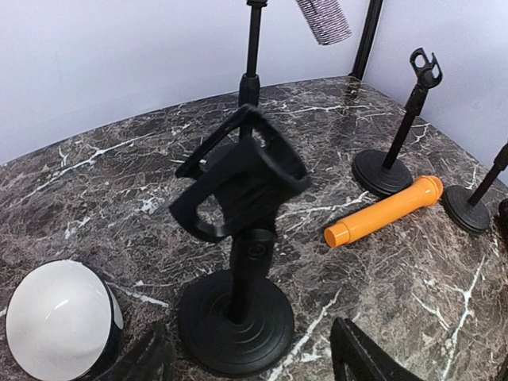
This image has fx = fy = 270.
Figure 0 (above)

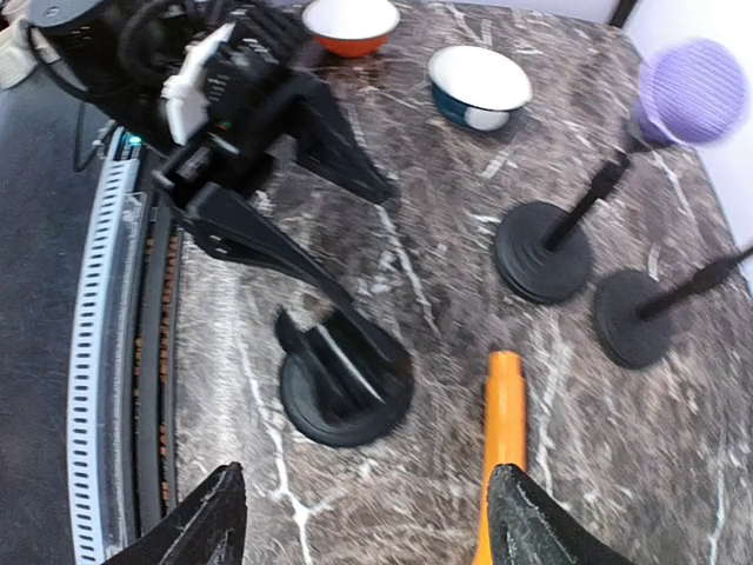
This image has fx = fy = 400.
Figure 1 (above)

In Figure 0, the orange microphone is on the right.
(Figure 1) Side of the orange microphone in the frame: right.
